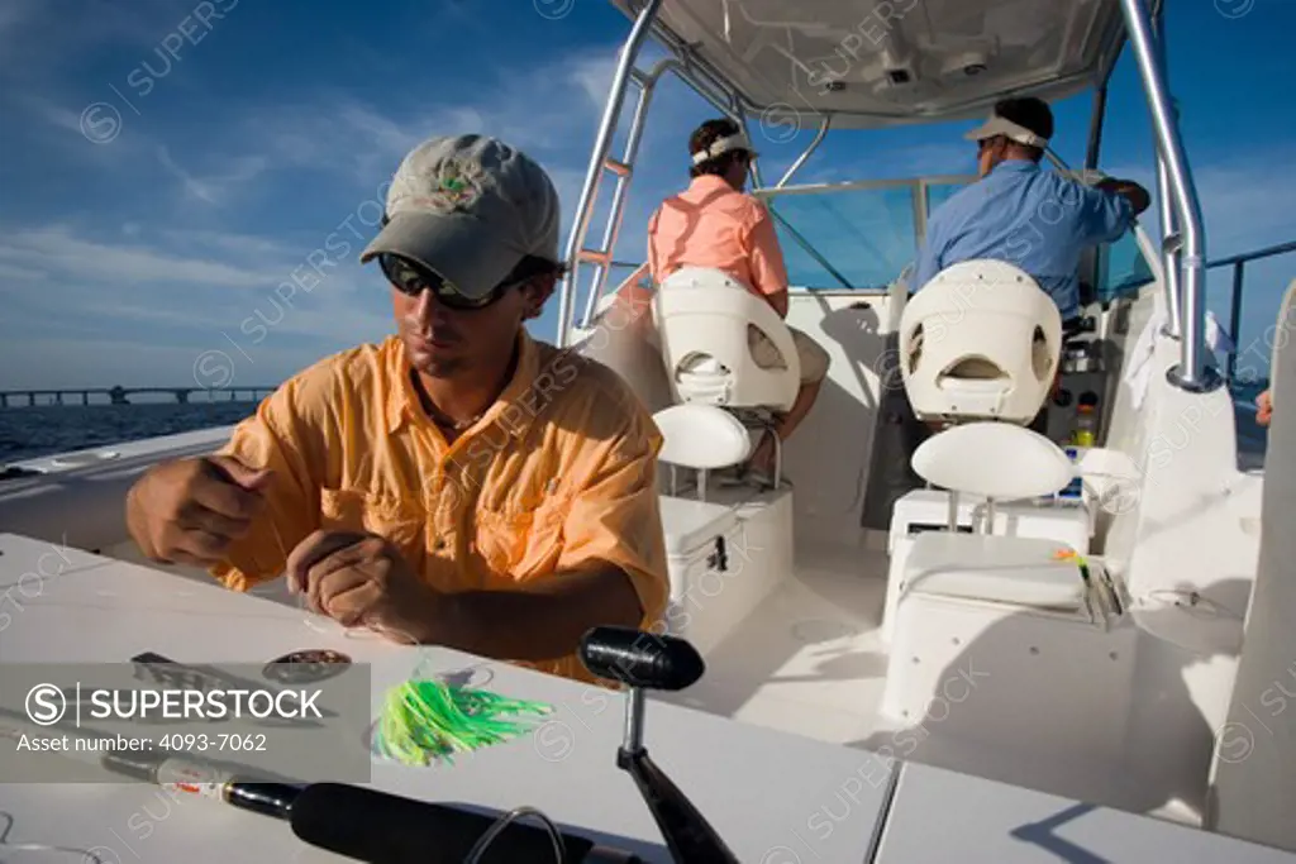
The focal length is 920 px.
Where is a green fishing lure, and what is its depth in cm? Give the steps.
Pixel: (447, 720)
Opposite edges: (375, 730), (552, 709)
Span in pixels = sqrt((552 - 375)^2 + (730 - 709)^2) = 178 px
Real span: about 13.1 cm
Depth = focal length * real span / span in pixels = 920 * 13.1 / 178 = 67.7 cm
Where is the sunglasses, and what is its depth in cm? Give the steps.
Pixel: (437, 283)
Opposite edges: (379, 266), (498, 300)
Span in pixels = sqrt((498 - 379)^2 + (300 - 266)^2) = 124 px
Real span: about 13.3 cm
Depth = focal length * real span / span in pixels = 920 * 13.3 / 124 = 98.7 cm
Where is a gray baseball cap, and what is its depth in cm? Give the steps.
Pixel: (470, 213)
Opposite edges: (386, 213), (560, 213)
Span in pixels = 560 - 386 = 174 px
Real span: about 18.7 cm
Depth = focal length * real span / span in pixels = 920 * 18.7 / 174 = 98.9 cm
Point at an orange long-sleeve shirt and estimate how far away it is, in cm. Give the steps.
Pixel: (466, 487)
Opposite edges: (228, 452), (656, 495)
Span in pixels = sqrt((656 - 228)^2 + (495 - 452)^2) = 430 px
Real span: about 49.1 cm
Depth = focal length * real span / span in pixels = 920 * 49.1 / 430 = 105.1 cm
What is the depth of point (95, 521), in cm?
144.1
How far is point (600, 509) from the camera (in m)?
0.997
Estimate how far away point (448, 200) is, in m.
0.986
